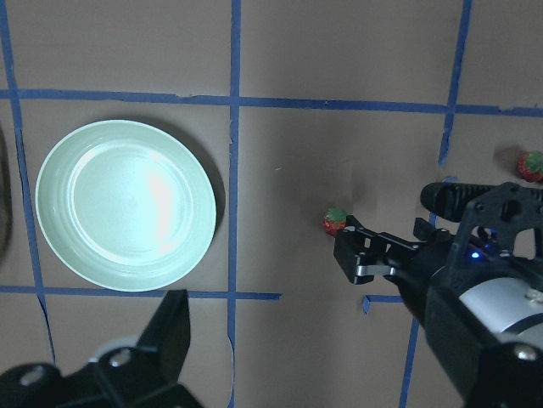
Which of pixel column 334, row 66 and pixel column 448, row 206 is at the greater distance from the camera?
pixel column 334, row 66

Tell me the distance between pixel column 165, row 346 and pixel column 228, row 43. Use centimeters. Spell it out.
thirty-six centimetres

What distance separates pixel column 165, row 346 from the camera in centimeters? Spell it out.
eleven centimetres

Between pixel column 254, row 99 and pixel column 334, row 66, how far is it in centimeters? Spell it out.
nine centimetres

